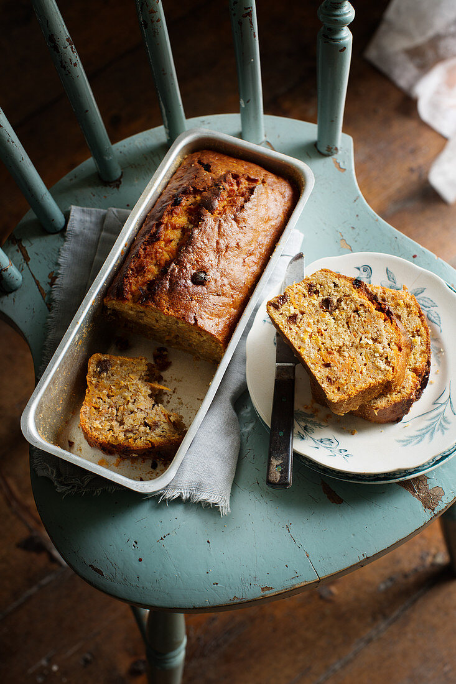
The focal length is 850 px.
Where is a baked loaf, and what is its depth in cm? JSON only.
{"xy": [201, 251], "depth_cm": 62.3}
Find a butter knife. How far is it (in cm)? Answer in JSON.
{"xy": [283, 397], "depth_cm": 60.0}
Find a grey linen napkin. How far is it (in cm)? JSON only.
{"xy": [219, 417], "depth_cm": 62.1}
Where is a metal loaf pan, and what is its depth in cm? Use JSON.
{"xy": [101, 334], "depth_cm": 64.2}
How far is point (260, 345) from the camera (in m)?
0.623
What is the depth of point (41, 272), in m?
0.689
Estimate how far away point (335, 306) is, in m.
0.611
